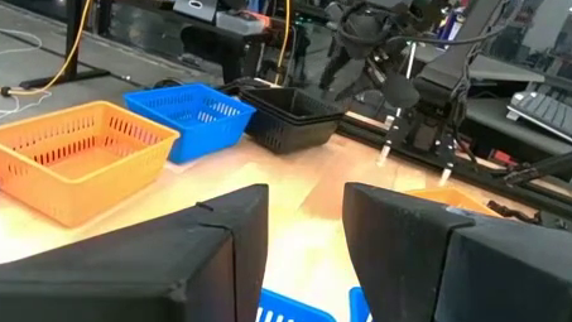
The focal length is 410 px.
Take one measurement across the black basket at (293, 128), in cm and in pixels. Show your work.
True span ≈ 14.4 cm
Opposite edges: (251, 121), (339, 121)
Span in pixels = 339 - 251 = 88 px
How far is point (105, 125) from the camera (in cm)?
49.2
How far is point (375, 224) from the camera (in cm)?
8.4
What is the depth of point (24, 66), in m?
2.691
